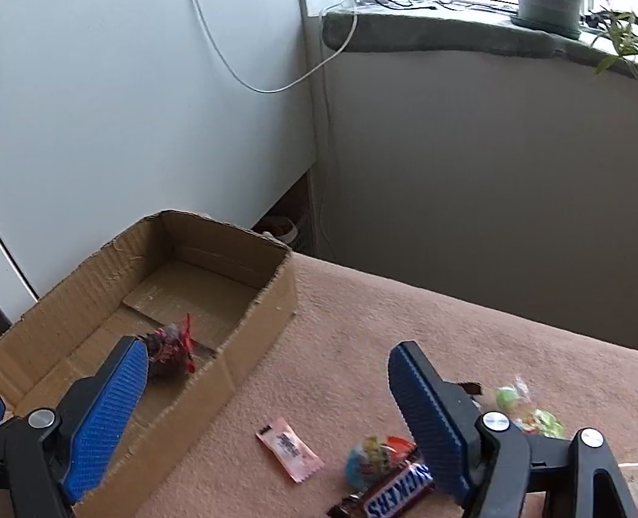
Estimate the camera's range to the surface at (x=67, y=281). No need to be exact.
approximately 28 centimetres

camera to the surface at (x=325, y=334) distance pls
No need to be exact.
approximately 31 centimetres

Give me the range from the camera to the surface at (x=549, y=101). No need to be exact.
approximately 51 centimetres

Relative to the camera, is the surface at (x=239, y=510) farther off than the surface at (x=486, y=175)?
no

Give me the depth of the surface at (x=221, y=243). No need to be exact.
approximately 34 centimetres

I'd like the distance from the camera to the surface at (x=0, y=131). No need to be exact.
approximately 22 centimetres

